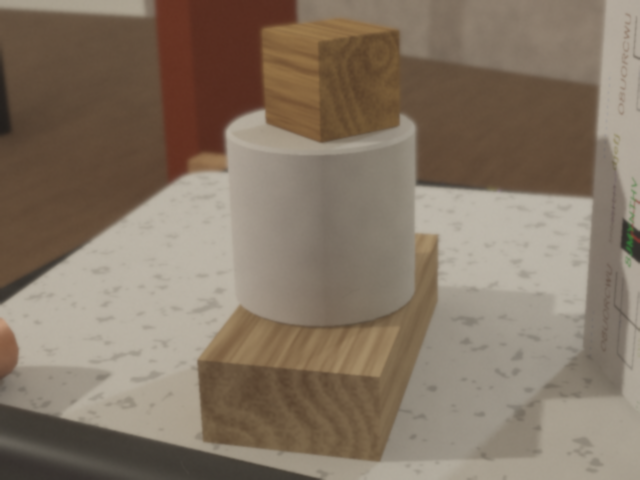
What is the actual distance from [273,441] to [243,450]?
0.010 m

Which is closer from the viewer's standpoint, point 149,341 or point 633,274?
point 633,274

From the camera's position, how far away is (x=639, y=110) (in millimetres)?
337

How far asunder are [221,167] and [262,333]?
2.006 m

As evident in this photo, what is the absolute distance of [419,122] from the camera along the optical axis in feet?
11.239

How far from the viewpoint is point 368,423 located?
32.9 cm

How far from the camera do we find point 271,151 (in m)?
0.337

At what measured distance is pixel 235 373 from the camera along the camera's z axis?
1.096 ft

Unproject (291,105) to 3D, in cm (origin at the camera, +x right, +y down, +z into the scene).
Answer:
(-0.9, -4.3, 34.9)

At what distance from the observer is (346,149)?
0.335 meters

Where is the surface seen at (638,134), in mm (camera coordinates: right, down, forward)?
(99, -33, 339)

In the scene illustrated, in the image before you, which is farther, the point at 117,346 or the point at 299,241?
the point at 117,346

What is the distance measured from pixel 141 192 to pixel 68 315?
7.933 ft

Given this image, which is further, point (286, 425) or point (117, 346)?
point (117, 346)

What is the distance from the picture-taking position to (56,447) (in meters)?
0.301

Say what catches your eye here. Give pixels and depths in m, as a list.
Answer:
- block (331, 78): 0.335 m

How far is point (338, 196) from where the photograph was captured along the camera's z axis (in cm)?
33.8

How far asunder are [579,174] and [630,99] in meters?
2.606
